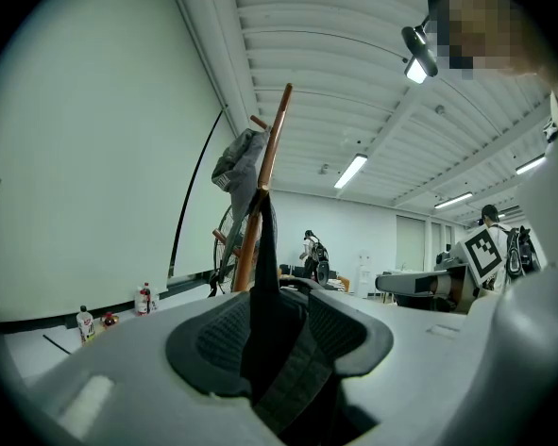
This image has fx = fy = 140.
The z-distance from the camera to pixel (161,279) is 0.94 meters.
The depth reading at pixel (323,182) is 3.66 meters.
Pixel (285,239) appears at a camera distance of 3.73 meters.
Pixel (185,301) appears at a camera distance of 1.19 meters.
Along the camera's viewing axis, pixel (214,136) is 1.40 meters out.
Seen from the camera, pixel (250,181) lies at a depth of 0.34 meters.
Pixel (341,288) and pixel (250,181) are 3.26 meters apart.
